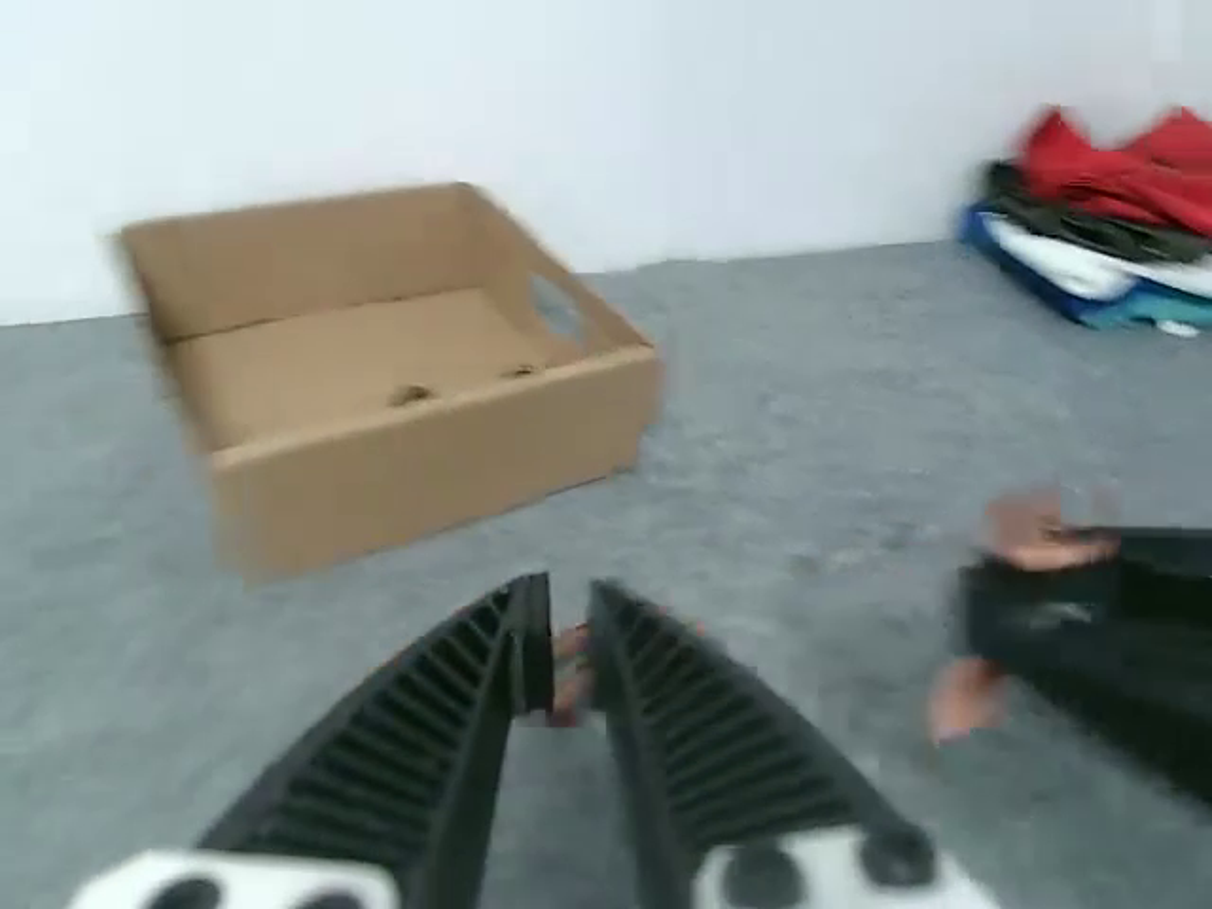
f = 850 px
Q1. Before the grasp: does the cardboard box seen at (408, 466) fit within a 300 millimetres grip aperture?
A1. yep

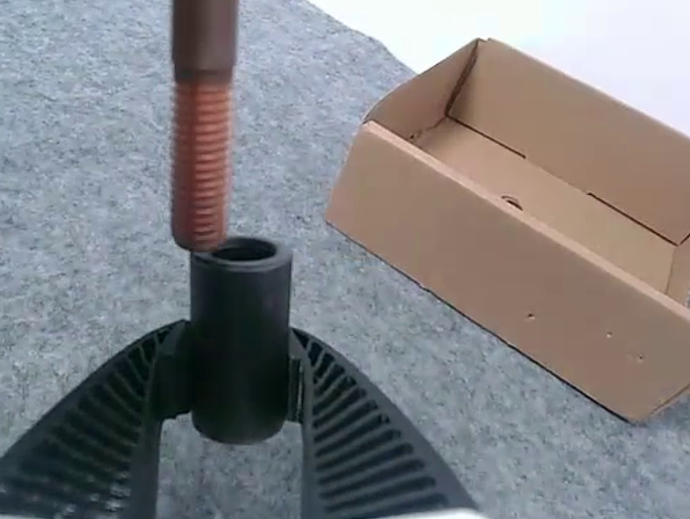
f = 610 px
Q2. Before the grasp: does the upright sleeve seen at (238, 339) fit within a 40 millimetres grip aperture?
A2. yep

